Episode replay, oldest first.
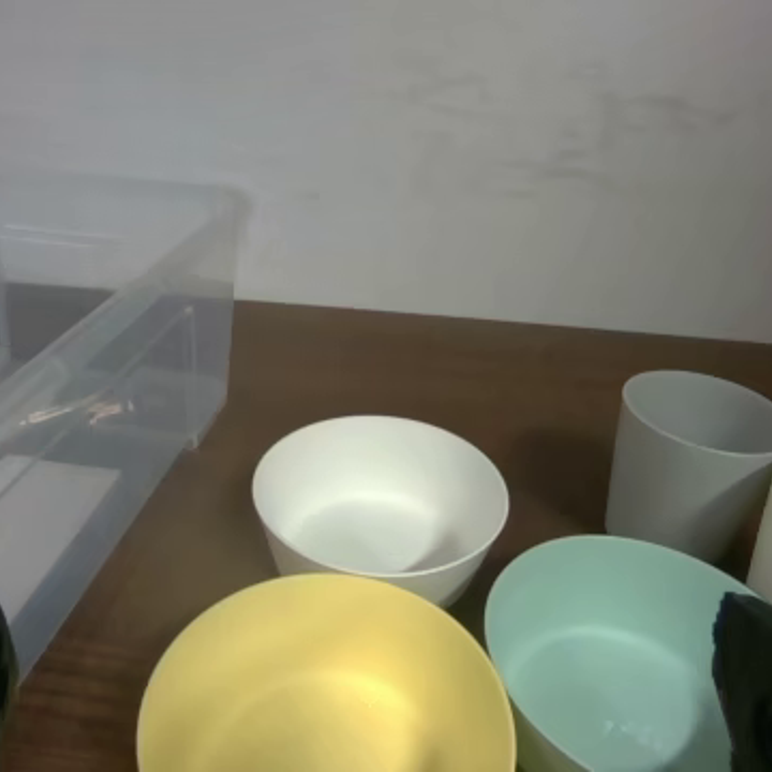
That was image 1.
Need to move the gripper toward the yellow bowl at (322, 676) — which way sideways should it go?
Left
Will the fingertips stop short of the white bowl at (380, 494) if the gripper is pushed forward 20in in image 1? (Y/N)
N
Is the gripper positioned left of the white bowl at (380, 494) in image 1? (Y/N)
Y
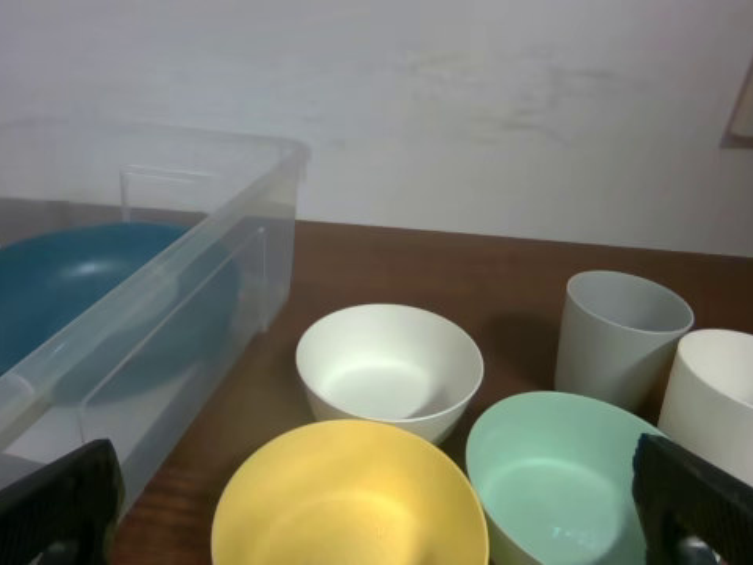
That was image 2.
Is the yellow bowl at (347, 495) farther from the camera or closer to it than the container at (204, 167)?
Closer
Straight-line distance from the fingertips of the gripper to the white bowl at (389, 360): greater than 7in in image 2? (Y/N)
Y
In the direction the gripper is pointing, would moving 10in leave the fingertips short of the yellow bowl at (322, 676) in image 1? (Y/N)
N
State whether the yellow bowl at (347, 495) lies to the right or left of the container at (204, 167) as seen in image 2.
Right
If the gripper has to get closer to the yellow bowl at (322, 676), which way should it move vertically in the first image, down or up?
Down
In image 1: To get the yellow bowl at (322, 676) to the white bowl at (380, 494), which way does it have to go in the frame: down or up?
Up
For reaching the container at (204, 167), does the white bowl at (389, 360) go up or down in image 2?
Up
